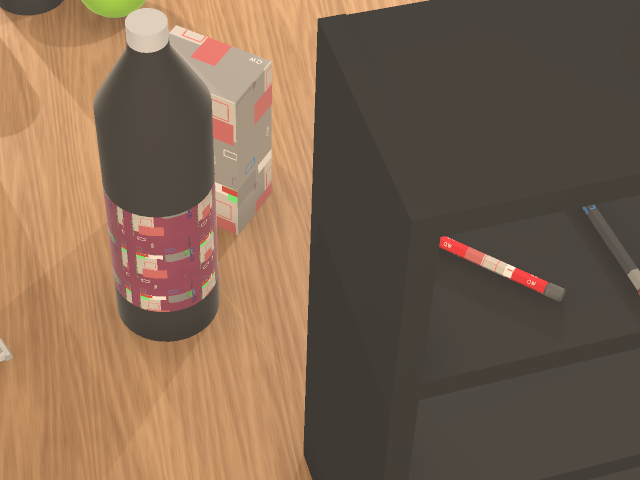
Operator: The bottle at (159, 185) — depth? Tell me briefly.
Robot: I'd say 109.5 centimeters.
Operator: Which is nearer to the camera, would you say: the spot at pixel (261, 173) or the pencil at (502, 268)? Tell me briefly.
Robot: I'd say the pencil at (502, 268).
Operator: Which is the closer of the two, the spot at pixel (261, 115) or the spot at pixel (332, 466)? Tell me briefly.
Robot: The spot at pixel (332, 466) is in front.
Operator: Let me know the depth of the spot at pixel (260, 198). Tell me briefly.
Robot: It's roughly 133.4 centimeters from the lens.
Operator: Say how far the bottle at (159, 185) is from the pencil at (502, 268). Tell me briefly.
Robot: About 31.3 centimeters.
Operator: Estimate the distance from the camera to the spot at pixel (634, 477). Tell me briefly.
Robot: It's 114.0 centimeters away.
